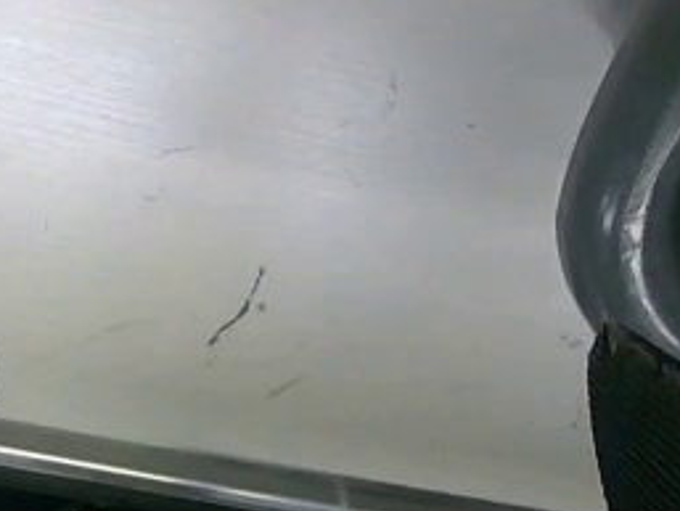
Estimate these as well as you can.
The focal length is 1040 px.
In camera coordinates, the spot at (199, 139) has a depth of 35 cm.
The nearer to the camera, of the spot at (586, 345) and the spot at (588, 189), is the spot at (588, 189).
In the real scene, the spot at (326, 491) and the spot at (588, 189) are separated by 26 cm, point to point.
The photo places the spot at (424, 409) at a depth of 41 cm.
